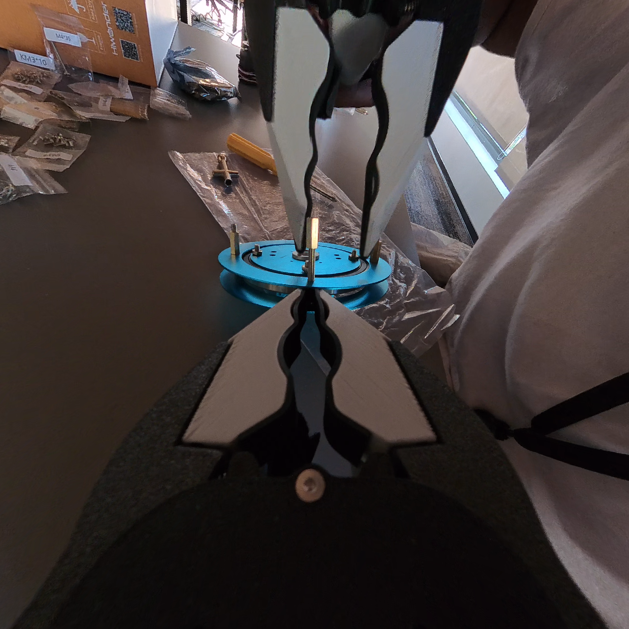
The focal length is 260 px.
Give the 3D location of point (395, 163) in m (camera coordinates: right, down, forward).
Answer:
(0.040, -0.074, 0.130)

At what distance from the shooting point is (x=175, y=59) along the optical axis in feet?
1.158

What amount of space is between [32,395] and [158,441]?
0.127m

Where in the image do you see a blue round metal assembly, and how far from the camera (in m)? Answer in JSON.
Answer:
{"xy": [272, 269], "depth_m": 0.157}

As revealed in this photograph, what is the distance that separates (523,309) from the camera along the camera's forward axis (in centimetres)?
22.8

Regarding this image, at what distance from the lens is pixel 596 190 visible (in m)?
0.189

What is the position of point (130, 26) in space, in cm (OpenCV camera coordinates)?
(-20.2, -31.7, 29.0)

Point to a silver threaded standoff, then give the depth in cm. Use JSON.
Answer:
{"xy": [311, 251], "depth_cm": 13.7}

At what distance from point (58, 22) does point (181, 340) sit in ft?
1.268

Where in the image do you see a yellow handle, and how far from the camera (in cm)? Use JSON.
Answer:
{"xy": [250, 153], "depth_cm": 30.5}

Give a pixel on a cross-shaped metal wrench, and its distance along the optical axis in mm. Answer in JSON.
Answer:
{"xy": [224, 168], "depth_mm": 278}

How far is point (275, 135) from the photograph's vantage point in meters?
0.128

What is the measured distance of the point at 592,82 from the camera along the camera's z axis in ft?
0.714

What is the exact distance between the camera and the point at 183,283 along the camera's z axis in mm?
196

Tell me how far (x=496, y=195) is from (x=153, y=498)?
2.486 metres

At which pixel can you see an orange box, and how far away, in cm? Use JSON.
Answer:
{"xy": [102, 37], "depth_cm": 29.3}

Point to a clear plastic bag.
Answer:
(258, 204)

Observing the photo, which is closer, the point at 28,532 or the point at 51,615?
the point at 51,615

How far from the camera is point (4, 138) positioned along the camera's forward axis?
0.217 m

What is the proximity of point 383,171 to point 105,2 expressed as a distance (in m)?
0.384

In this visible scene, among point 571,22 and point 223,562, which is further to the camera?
point 571,22

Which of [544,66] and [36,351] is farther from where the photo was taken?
[544,66]

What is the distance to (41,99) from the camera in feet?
0.847
